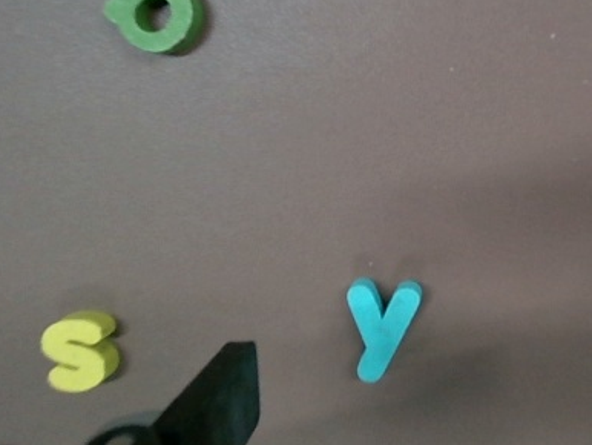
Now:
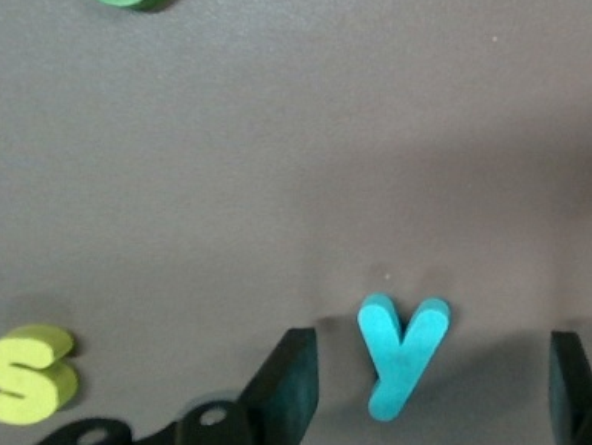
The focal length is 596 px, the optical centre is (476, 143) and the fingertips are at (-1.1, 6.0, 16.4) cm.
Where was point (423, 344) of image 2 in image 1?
[400, 318]
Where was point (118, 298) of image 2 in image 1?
[152, 287]
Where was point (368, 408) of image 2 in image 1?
[357, 371]
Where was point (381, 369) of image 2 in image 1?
[366, 338]
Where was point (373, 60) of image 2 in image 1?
[355, 89]
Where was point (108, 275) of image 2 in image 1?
[144, 268]
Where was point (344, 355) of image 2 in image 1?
[338, 326]
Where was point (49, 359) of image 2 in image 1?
[98, 337]
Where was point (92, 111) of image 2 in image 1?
[132, 135]
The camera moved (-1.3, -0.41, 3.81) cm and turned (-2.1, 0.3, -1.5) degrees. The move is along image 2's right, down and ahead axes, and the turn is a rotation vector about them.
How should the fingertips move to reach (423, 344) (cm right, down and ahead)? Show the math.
Same point in image 1: (400, 318)
Lens distortion: small
Without the rotation = (400, 318) rotated by (2.1, -0.3, 1.5) degrees = (393, 293)
Shift in y = 293 − 344 = -51 px
Pixels from centre = 293 − 143 = 150 px
Depth = (focal length × move down − pixels from centre × move ahead) / shift = (596 × (-0.41) − 150 × 3.81) / (-51) = (-244.36 − 571.5) / (-51) = -815.86 / (-51) = 16.0 cm
Right of the camera = (x − centre x) × depth / focal length = (423 − 476) × 16.0 / 596 = -1.4 cm
Down from the camera = (y − centre y) × depth / focal length = (344 − 143) × 16.0 / 596 = 5.4 cm
Offset = (right, down, depth) − fingertips = (-1.4, 5.4, 16.0) − (-1.1, 6.0, 16.4) = (-0.3, -0.6, -0.4) cm
Between the fingers? yes
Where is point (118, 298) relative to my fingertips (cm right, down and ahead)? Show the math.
Same point in image 1: (152, 287)
Lens distortion: small
Without the rotation = (152, 287) rotated by (2.1, -0.3, 1.5) degrees = (147, 256)
Shift in y = 256 − 298 = -42 px
Pixels from centre = 256 − 143 = 113 px
Depth = (focal length × move down − pixels from centre × move ahead) / shift = (596 × (-0.41) − 113 × 3.81) / (-42) = (-244.36 − 430.53) / (-42) = -674.89 / (-42) = 16.1 cm
Right of the camera = (x − centre x) × depth / focal length = (118 − 476) × 16.1 / 596 = -9.7 cm
Down from the camera = (y − centre y) × depth / focal length = (298 − 143) × 16.1 / 596 = 4.2 cm
Offset = (right, down, depth) − fingertips = (-9.7, 4.2, 16.1) − (-1.1, 6.0, 16.4) = (-8.6, -1.8, -0.3) cm
Between the fingers? no
